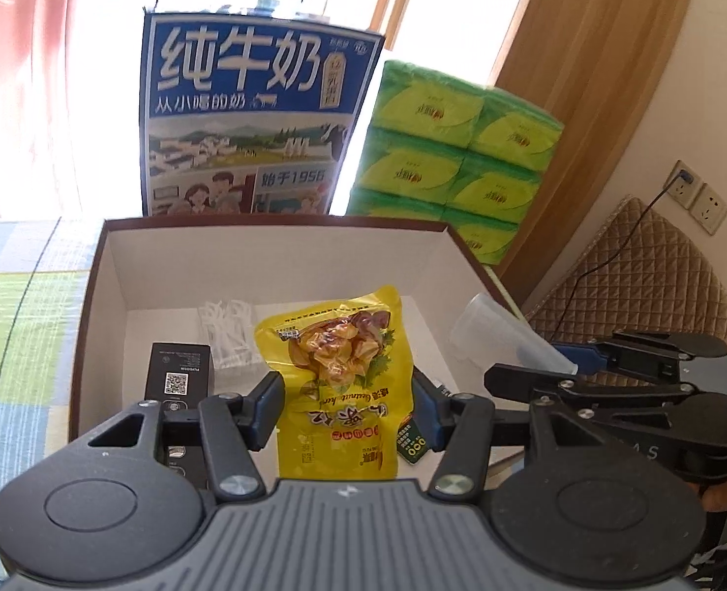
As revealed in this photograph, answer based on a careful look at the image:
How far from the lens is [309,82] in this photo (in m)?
0.296

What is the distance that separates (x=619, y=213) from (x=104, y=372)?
943mm

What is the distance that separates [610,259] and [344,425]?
761 mm

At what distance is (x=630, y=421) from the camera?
0.108 metres

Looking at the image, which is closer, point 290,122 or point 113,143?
point 290,122

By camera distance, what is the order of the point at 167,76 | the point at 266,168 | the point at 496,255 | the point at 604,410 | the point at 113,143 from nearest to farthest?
the point at 604,410, the point at 167,76, the point at 266,168, the point at 496,255, the point at 113,143

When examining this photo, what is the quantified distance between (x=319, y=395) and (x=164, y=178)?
26.6 cm

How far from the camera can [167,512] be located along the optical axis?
48mm

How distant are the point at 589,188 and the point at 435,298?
2.055ft

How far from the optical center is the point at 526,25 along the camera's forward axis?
1.269 ft

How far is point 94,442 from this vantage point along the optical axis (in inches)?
2.51

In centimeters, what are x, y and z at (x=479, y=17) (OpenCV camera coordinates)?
(19.3, -44.4, 44.3)

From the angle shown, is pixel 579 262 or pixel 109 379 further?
pixel 579 262

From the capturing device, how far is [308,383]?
134 mm

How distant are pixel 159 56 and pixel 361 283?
30.7 cm

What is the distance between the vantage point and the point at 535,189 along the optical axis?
0.469 m

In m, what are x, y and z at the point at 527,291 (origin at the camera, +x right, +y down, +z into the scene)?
(0.478, -0.012, 0.997)

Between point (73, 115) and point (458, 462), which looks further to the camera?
point (73, 115)

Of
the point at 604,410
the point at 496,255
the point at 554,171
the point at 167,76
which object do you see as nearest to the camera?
the point at 604,410

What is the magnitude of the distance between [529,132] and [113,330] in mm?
517

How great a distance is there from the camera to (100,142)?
0.935 meters

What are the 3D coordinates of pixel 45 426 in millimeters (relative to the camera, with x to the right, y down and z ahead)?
(-272, 116, 212)

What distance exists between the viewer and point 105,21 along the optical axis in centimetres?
69.0
